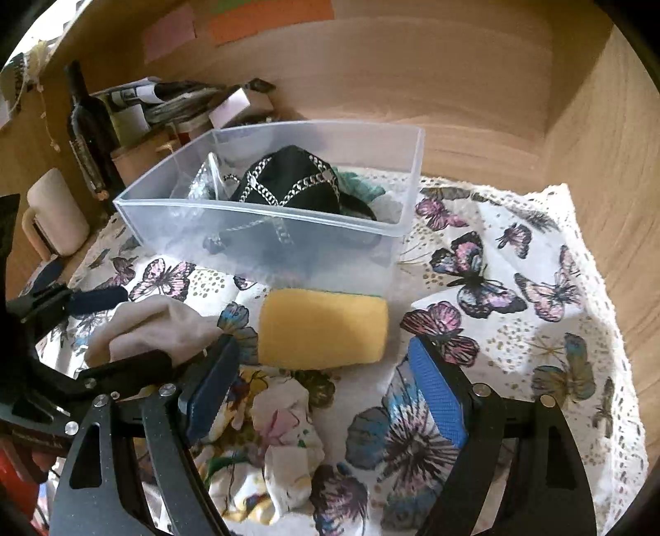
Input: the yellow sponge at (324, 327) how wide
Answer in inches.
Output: ~1.5 in
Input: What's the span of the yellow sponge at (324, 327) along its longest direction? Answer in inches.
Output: ~2.4 in
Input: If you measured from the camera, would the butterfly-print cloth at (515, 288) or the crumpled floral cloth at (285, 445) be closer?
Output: the crumpled floral cloth
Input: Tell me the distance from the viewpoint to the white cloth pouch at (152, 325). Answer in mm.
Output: ~110 mm
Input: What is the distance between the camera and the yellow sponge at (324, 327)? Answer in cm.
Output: ~11.6 cm
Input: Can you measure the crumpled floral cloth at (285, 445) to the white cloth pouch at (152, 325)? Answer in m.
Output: ~0.089 m
